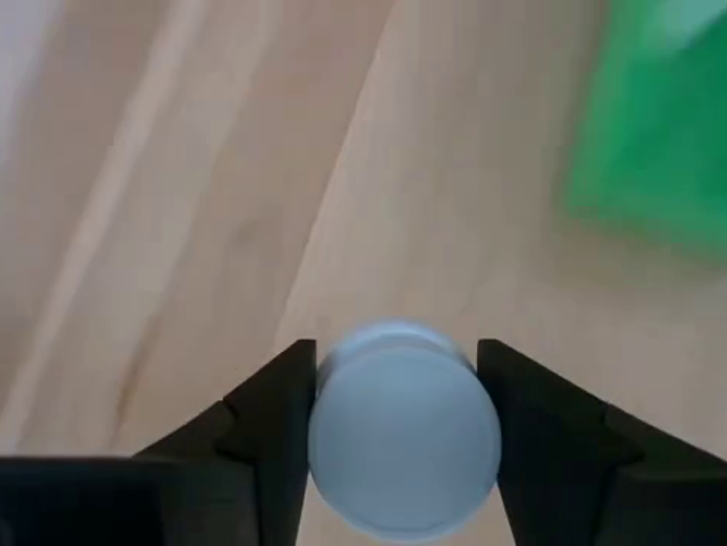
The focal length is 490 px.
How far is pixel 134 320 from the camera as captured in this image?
0.663 ft

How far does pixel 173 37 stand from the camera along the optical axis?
8.89 inches

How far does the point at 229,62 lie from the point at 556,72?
0.512 feet

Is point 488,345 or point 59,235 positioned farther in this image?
point 59,235

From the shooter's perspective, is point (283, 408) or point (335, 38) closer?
point (283, 408)

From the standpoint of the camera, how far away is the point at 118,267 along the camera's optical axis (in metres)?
0.205

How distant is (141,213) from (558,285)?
7.38 inches

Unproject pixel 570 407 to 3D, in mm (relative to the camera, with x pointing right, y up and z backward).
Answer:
(30, -20, -74)

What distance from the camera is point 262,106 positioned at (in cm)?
22.4

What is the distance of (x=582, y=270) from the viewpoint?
225 millimetres

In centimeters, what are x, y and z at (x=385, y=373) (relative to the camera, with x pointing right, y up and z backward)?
(0.4, -1.8, -8.9)

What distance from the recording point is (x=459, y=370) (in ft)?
0.295

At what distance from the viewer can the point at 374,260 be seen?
0.217m

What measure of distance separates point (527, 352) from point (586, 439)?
158mm

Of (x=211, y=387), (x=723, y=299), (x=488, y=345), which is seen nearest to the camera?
(x=488, y=345)

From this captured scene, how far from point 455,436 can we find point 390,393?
0.54 inches

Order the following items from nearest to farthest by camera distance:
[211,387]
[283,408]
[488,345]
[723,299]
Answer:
[283,408], [488,345], [211,387], [723,299]

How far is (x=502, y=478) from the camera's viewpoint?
0.090 metres

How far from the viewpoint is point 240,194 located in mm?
216

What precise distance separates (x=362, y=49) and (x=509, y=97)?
73 mm

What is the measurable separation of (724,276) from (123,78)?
29.0 cm

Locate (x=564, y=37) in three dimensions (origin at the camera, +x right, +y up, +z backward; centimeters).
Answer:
(9.8, 11.5, -24.4)

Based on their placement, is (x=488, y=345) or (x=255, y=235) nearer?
(x=488, y=345)
